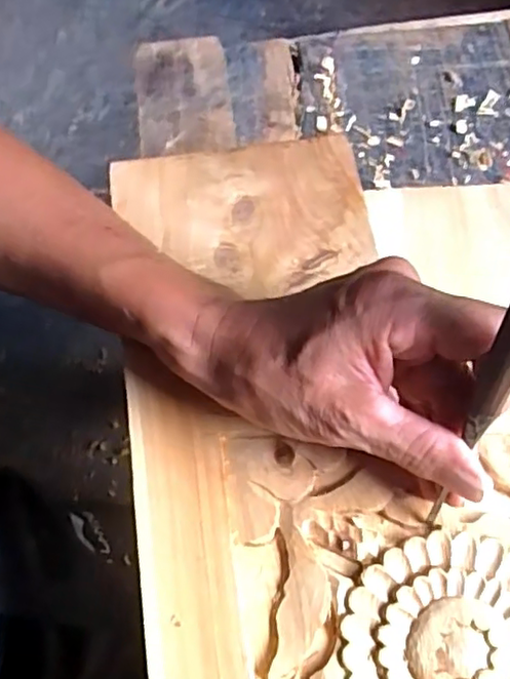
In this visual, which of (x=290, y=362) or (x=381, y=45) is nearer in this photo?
(x=290, y=362)

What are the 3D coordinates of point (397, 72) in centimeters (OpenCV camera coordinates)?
(11.5, -20.4, 54.4)

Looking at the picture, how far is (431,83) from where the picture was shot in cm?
53.5

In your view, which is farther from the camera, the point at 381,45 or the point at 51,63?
the point at 51,63

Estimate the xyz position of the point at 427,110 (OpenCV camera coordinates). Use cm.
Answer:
(13.4, -17.0, 52.1)

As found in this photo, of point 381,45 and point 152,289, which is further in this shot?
point 381,45

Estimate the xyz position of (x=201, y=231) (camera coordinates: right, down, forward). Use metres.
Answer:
(-0.029, -0.059, 0.395)

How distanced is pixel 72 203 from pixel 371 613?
24.4cm

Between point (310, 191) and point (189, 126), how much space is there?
6.42 inches

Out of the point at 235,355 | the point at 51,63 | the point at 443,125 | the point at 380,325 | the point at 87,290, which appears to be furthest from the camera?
the point at 51,63

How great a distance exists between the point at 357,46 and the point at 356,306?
1.235ft

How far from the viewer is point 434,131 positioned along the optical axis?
1.676ft

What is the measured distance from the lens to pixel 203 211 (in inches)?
15.86

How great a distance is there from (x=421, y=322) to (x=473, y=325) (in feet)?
0.065

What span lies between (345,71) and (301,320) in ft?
1.139

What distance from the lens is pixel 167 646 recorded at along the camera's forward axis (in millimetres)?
280

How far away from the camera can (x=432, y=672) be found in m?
0.265

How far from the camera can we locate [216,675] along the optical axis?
27.2 cm

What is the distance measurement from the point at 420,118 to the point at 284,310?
0.984 feet

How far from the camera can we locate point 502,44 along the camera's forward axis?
0.555 m

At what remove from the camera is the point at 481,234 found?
1.298ft

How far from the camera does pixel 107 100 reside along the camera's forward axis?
1213 mm

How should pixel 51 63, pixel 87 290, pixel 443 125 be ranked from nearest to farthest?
pixel 87 290 < pixel 443 125 < pixel 51 63
